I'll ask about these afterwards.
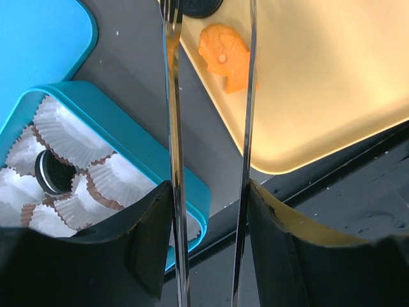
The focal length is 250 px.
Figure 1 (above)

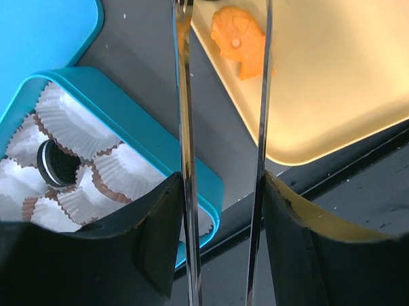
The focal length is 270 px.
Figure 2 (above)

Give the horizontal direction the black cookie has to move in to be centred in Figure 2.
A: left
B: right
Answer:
B
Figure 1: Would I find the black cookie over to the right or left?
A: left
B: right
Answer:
A
